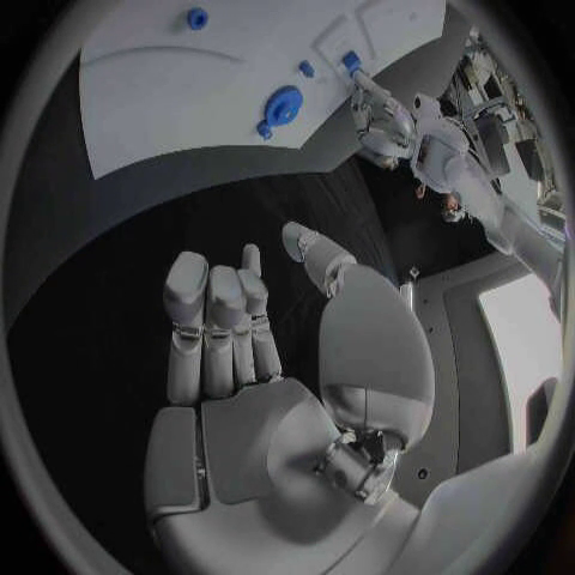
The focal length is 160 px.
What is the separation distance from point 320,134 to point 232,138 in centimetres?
25.4

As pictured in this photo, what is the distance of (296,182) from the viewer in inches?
40.12

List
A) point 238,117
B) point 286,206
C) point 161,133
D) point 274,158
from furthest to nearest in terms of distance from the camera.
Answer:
point 286,206, point 274,158, point 238,117, point 161,133

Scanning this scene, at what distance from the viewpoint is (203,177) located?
24.0 centimetres

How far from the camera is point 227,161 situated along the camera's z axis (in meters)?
0.244

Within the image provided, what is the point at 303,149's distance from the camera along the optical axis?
366mm

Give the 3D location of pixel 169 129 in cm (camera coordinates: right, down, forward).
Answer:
(-12.3, -13.7, 11.7)

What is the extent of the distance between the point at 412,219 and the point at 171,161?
3421mm

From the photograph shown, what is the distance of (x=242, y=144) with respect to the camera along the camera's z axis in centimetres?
22.3

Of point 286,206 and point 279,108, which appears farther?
point 286,206

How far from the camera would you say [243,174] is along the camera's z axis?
1.061ft

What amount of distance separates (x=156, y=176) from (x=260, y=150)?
195mm

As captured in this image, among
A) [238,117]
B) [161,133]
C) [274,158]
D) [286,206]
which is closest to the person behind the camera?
[161,133]

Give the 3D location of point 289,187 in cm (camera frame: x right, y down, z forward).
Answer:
(4.4, -51.2, 96.1)

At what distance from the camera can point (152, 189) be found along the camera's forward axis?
0.574 ft

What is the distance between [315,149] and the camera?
0.401 m

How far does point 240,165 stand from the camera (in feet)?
0.930

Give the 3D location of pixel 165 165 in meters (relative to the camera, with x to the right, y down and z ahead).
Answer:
(-0.155, -0.129, 0.158)

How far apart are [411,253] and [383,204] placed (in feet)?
3.178

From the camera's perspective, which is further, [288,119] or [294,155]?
[294,155]

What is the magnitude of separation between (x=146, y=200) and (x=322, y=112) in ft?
1.110

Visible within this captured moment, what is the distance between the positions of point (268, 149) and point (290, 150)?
0.261 feet

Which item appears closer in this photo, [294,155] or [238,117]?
[238,117]
